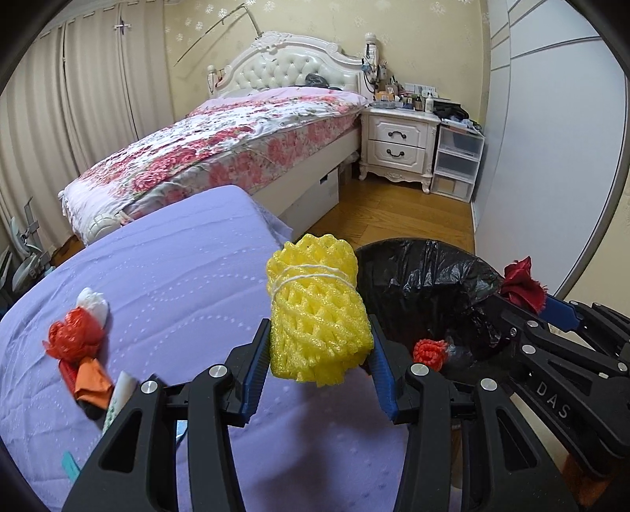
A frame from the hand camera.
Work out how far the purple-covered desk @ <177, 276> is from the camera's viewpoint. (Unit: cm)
Approx. 21.0 centimetres
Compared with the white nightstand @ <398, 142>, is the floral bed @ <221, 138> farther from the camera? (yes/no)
No
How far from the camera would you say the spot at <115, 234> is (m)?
Approx. 0.291 metres
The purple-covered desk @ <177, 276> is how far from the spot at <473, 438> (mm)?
Approx. 251 millimetres
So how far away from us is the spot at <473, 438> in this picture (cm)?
Approx. 4.6 centimetres
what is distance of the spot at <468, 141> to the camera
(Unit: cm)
Approx. 123.7 centimetres
